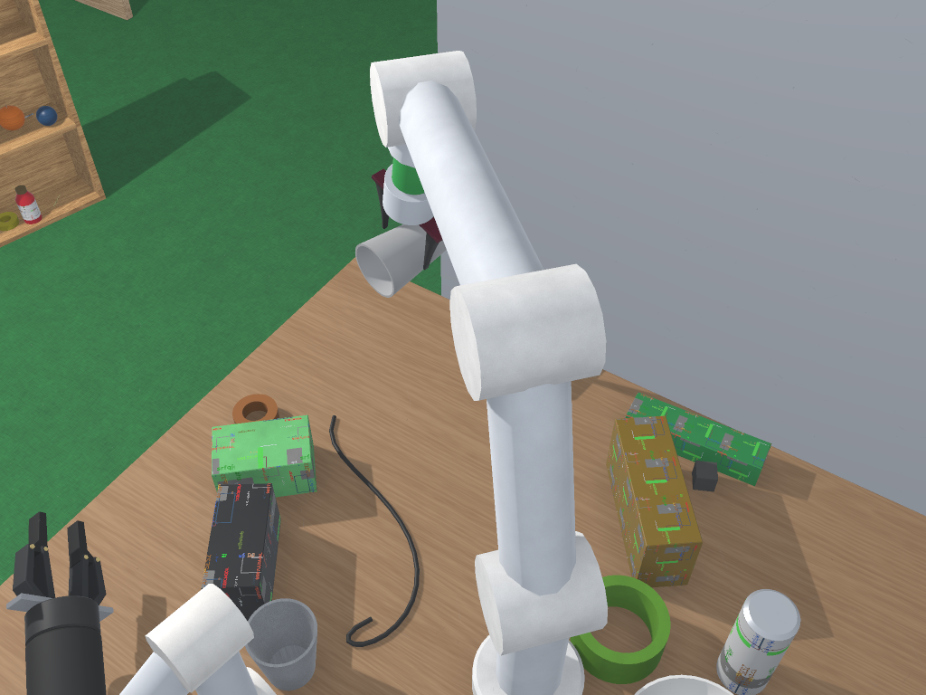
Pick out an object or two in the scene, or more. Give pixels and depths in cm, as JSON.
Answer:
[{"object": "can", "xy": [758, 642], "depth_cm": 88.3}]

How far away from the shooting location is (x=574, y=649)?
0.966 metres

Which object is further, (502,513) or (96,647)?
(96,647)

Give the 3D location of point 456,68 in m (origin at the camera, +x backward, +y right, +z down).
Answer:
(-0.953, -0.007, -0.283)

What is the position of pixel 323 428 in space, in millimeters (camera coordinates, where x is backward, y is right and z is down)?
(-1201, -179, 104)

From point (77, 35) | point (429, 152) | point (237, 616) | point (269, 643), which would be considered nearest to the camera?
point (237, 616)

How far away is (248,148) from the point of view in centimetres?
312.3

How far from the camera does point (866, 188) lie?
1167mm

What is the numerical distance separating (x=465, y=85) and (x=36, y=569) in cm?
65.3

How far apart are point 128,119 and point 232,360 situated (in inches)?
48.80

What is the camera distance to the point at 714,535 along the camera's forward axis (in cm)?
109.8

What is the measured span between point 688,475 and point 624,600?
0.205 m

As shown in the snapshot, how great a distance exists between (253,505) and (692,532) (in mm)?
475

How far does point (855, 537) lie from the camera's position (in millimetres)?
1097

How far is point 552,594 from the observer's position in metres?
0.786

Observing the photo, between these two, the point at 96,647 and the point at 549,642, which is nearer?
the point at 549,642

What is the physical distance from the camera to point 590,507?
1123mm

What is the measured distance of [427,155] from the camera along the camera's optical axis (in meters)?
0.857
